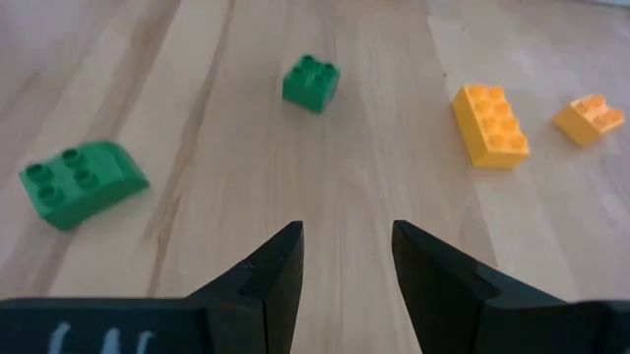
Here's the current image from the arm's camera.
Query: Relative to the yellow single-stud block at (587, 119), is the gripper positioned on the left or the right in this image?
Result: left
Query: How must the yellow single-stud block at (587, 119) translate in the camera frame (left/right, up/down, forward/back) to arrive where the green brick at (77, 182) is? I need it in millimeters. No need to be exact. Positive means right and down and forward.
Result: -303, +44, -78
